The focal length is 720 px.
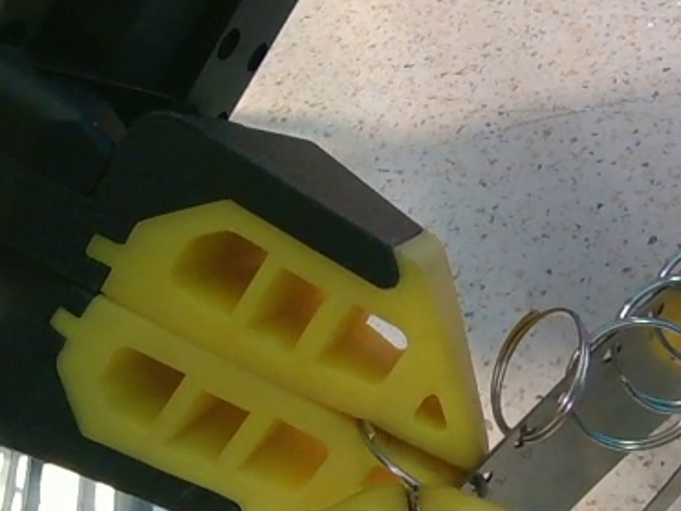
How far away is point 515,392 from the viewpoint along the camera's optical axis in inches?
9.73

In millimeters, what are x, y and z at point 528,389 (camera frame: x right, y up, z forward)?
(66, -47, 246)

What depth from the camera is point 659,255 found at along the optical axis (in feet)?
0.83

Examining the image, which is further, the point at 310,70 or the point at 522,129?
the point at 310,70

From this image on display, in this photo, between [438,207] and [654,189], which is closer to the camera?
[654,189]

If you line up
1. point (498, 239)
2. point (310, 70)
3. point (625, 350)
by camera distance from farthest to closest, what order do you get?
point (310, 70), point (498, 239), point (625, 350)

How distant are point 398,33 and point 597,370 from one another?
336 millimetres

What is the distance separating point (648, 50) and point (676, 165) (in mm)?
75

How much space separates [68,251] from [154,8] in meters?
0.04

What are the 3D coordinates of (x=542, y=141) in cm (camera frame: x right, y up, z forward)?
(9.1, 5.1, 31.4)

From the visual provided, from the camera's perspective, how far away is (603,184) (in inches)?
11.21

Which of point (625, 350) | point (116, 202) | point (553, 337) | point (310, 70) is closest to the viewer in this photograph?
point (116, 202)

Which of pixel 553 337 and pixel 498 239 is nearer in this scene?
pixel 553 337

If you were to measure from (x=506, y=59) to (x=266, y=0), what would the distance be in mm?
252

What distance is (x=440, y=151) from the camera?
34.0cm

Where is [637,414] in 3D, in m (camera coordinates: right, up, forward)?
(0.051, -0.027, 0.118)

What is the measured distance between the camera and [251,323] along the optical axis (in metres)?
0.10

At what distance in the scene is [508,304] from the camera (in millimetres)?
271

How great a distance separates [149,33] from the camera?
114mm

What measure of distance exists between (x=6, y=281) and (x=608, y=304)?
20.8 centimetres

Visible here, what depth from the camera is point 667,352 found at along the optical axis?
4.61 inches

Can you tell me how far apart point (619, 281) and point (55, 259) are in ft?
0.69

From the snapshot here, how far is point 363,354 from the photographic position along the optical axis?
105mm
